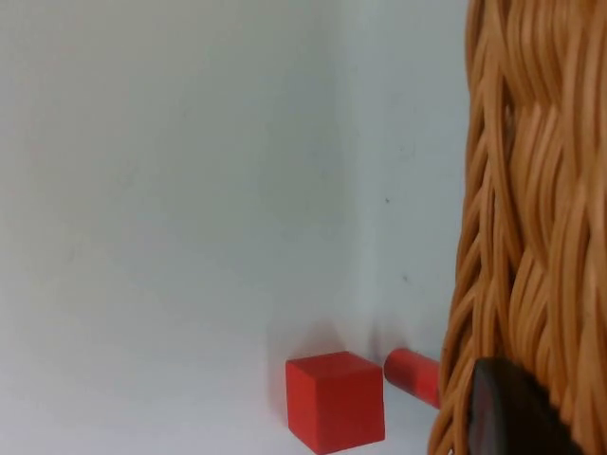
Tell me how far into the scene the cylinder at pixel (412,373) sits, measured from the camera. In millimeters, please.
406 millimeters
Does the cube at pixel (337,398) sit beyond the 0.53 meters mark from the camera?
No
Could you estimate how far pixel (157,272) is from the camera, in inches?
14.4 inches
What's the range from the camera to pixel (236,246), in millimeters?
385 millimeters
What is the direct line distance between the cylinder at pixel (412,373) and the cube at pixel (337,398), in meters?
0.069 meters
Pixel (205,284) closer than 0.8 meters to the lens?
Yes
